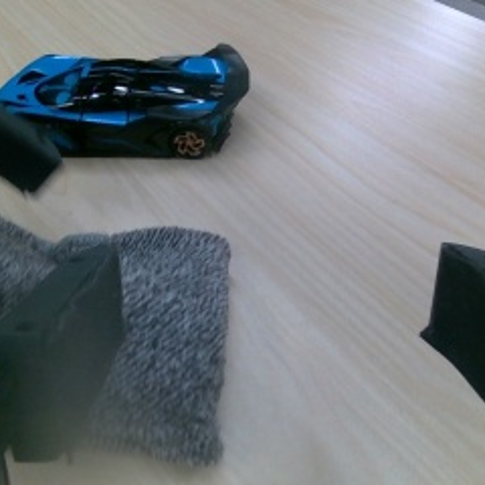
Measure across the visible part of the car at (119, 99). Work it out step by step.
Real size ≈ 5.4 cm
Endpoints: (117, 59), (123, 154)
Size in the image = √((123 − 117)² + (154 − 59)²) = 95 px
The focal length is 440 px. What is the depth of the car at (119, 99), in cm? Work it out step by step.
Depth = focal length × real size / size in the image = 440 × 5.4 / 95 = 25.0 cm
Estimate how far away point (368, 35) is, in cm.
34.2
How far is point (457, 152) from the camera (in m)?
0.26
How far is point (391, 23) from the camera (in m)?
0.36
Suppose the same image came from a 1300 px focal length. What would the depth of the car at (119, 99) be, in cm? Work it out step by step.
Depth = focal length × real size / size in the image = 1300 × 5.4 / 95 = 73.9 cm
